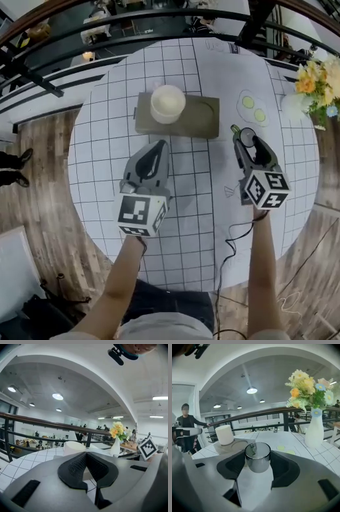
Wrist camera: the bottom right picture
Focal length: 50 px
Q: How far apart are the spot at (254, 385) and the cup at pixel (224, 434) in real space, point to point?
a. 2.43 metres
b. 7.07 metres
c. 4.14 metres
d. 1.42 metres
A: c
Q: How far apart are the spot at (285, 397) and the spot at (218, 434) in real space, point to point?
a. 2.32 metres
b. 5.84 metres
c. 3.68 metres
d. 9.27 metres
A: b
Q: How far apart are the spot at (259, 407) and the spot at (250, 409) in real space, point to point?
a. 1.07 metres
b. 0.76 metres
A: a
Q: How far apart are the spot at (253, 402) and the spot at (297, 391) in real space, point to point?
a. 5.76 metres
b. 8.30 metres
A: a
